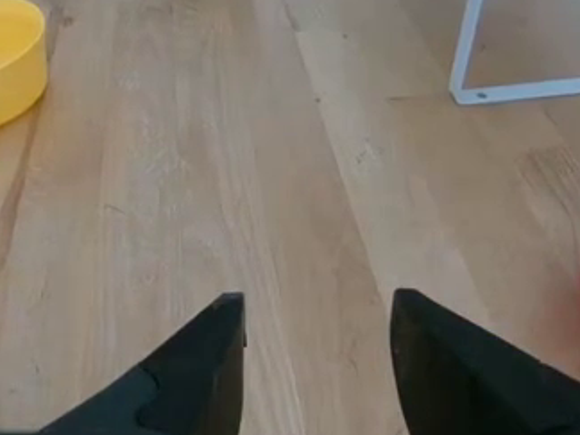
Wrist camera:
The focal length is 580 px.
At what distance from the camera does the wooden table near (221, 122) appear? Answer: about 37.7 cm
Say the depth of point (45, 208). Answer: about 32.4 cm
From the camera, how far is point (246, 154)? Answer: about 35.4 cm
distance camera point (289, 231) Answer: about 31.1 cm
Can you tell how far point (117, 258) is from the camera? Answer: about 29.9 cm
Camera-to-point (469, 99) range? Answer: about 38.5 cm
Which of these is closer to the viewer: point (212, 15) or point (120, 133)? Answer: point (120, 133)
